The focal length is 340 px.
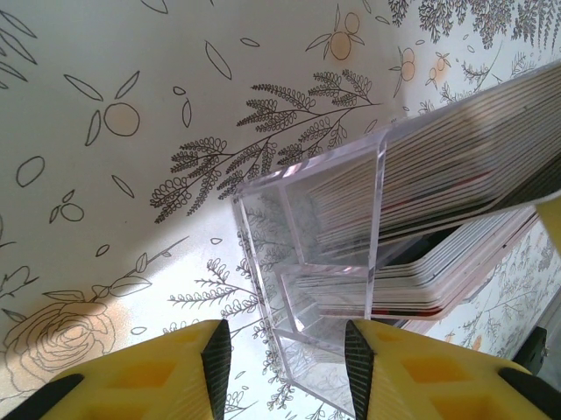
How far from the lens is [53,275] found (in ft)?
0.299

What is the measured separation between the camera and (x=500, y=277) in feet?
1.016

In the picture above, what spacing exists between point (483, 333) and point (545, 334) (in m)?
0.205

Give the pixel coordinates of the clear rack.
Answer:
(263, 219)

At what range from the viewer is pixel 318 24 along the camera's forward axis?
0.127 metres

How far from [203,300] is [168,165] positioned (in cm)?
4.9

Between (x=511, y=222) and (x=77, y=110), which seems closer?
(x=77, y=110)

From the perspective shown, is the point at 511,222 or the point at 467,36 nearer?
the point at 511,222

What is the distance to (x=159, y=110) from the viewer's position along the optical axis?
0.325ft

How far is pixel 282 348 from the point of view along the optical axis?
146 millimetres

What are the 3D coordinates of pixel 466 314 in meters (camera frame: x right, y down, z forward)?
(0.150, 0.085, 0.277)

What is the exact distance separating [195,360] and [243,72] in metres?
0.088

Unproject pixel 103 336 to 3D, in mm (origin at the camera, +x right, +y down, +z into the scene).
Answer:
(-54, 38, 102)

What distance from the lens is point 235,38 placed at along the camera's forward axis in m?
0.108

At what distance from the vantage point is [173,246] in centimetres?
11.0

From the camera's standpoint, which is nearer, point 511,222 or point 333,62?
point 511,222

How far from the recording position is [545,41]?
0.261 meters

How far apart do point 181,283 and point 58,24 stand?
0.261 feet
